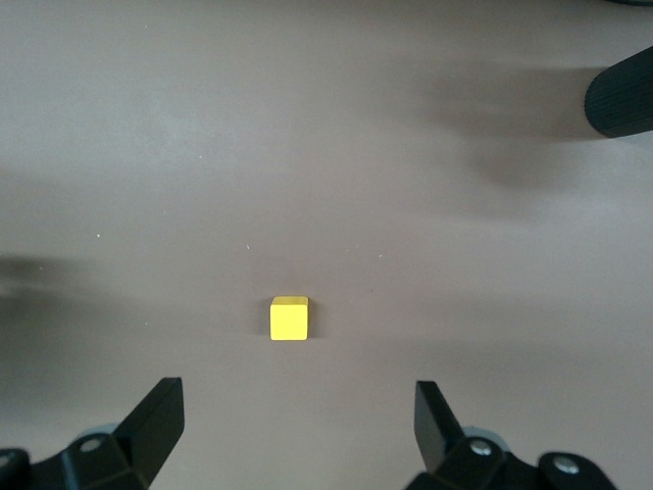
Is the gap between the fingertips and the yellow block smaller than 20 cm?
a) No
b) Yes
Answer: a
